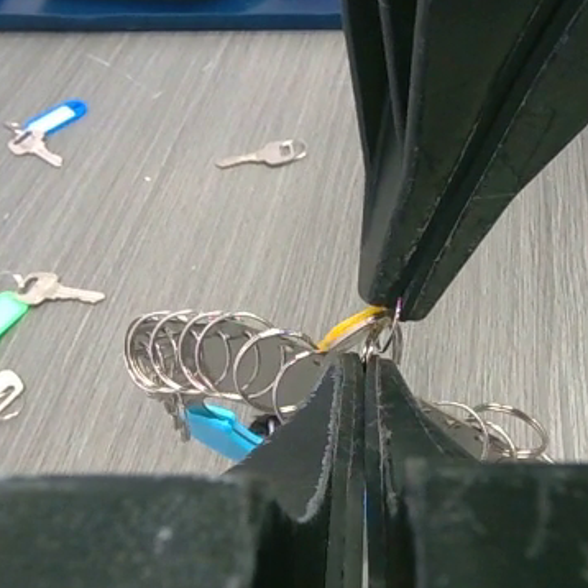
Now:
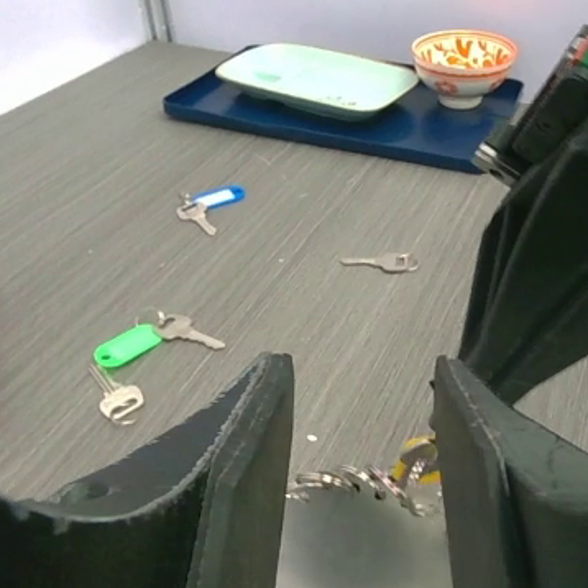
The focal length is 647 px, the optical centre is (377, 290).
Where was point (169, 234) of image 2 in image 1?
[7, 175]
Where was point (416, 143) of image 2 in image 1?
[274, 5]
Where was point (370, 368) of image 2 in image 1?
[277, 283]
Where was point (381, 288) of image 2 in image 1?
[270, 186]
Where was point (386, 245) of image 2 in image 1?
[266, 134]
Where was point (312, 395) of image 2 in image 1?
hidden
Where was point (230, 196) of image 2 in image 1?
[70, 113]
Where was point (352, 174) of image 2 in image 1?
[208, 58]
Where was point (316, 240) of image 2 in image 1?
[183, 146]
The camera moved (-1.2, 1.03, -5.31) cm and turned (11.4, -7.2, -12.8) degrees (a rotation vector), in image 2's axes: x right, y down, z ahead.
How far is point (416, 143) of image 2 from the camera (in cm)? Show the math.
Match in image 1: (274, 5)
Lens distortion: small
Corrected for the turn = (274, 5) rotated by (-11.4, 7.2, 12.8) degrees = (407, 143)
Disparity in x = 407 - 416 = -9 px, too small to triangulate
Depth: about 64.5 cm
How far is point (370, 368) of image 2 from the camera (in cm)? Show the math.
Match in image 1: (277, 283)
Lens distortion: small
Corrected for the turn = (277, 283) rotated by (-11.4, 7.2, 12.8) degrees = (347, 398)
Disparity in y = 398 - 368 = 30 px
Pixels from centre = 398 - 290 = 108 px
Depth = (focal length * move down - pixels from centre * move ahead) / disparity = (647 * 1.03 - 108 * (-5.31)) / 30 = (666.41 - (-573.48)) / 30 = 1239.89 / 30 = 41.3 cm
